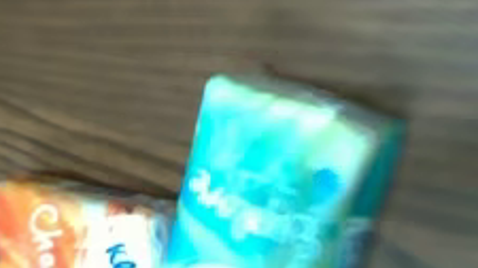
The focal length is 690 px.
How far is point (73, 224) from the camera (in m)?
0.226
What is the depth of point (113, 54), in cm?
24.9
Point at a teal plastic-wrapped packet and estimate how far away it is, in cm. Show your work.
Pixel: (292, 164)
Edges: (183, 185), (358, 251)
Apparent span = sqrt((358 - 183)**2 + (251 - 185)**2) = 187 px
Physical span ~ 5.2 cm
Depth = focal length * physical span / apparent span = 690 * 5.2 / 187 = 19.2 cm
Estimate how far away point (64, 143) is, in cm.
26.4
